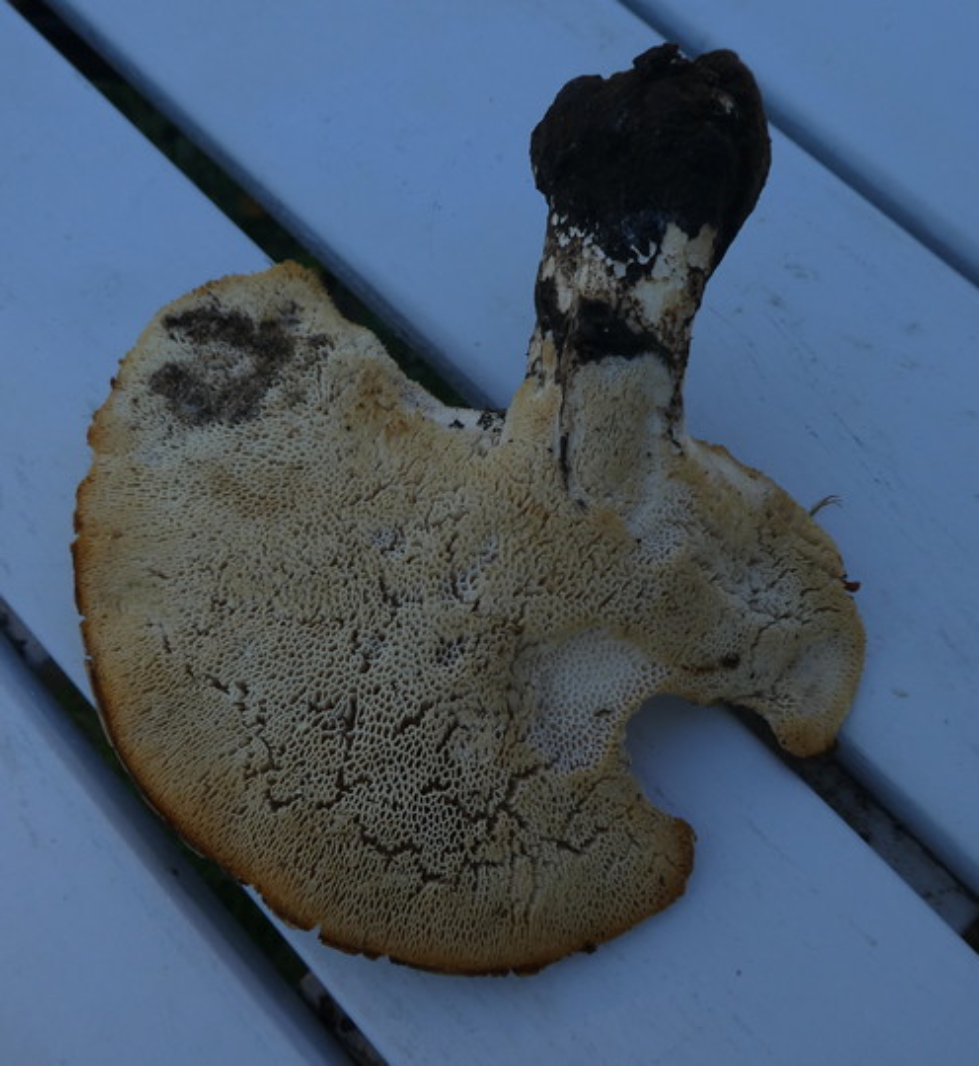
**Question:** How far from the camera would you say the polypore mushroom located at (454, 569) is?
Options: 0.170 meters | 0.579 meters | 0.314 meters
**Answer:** 0.314 meters

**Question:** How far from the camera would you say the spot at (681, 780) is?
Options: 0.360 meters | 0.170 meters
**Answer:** 0.360 meters

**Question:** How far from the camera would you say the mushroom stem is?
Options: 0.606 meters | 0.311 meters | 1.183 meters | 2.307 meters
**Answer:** 0.311 meters

